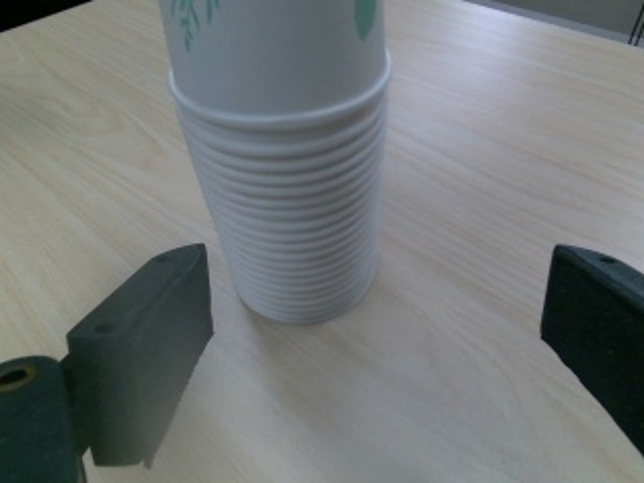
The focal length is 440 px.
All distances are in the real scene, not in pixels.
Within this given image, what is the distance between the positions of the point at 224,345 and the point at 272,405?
0.036 metres

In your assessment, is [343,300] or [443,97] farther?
[443,97]

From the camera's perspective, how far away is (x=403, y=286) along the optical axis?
21.4cm

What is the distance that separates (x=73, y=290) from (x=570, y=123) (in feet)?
1.057

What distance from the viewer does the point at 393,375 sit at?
18.4 centimetres

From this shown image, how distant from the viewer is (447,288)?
0.211m

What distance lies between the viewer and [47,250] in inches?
9.52

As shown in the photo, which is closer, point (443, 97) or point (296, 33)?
point (296, 33)

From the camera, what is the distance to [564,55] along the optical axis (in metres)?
0.358

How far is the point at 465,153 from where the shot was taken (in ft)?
0.911

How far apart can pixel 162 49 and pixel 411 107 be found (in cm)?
23.4

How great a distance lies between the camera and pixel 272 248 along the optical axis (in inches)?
6.41

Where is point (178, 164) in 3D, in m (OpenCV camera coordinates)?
(-0.093, -0.050, 0.286)

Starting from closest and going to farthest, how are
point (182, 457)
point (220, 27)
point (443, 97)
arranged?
point (220, 27) → point (182, 457) → point (443, 97)

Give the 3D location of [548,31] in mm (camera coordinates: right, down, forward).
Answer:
(207, -192, 389)

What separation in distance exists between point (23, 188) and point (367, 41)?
9.97 inches

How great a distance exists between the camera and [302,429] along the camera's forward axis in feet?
0.564

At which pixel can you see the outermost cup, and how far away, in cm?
[272,39], 11.0 cm
